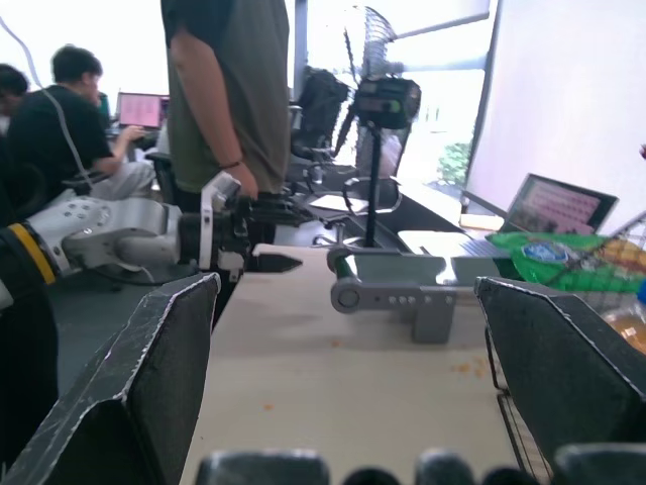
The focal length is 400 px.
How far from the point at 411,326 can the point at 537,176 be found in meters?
0.767

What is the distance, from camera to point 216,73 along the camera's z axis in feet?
2.686

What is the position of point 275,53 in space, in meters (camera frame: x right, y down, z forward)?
(-0.098, -0.427, 0.895)

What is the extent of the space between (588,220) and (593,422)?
0.958 meters

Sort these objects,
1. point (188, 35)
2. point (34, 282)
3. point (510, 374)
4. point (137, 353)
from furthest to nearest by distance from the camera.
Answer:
1. point (188, 35)
2. point (34, 282)
3. point (510, 374)
4. point (137, 353)

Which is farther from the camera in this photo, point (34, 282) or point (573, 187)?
point (573, 187)

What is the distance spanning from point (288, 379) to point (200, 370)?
31.5cm

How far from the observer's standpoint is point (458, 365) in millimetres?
420

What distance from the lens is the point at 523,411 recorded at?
0.084 m

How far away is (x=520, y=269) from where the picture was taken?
49.4cm

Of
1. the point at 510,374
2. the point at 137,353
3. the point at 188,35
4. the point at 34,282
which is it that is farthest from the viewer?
the point at 188,35

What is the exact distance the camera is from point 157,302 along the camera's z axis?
0.075 m

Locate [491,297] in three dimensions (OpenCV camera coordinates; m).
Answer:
(0.043, 0.014, 0.099)

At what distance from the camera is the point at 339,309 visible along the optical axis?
42.5cm

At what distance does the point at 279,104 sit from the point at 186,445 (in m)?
0.924

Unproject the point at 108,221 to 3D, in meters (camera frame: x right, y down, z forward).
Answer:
(-0.195, -0.019, 0.367)

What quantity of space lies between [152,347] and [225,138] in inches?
32.97

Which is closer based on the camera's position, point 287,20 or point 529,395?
point 529,395

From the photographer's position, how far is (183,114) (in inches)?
33.65

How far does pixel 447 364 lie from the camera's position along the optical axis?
0.421 metres

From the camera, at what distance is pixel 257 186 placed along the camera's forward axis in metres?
0.945

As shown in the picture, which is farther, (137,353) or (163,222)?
(163,222)

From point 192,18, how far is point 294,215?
0.527 m
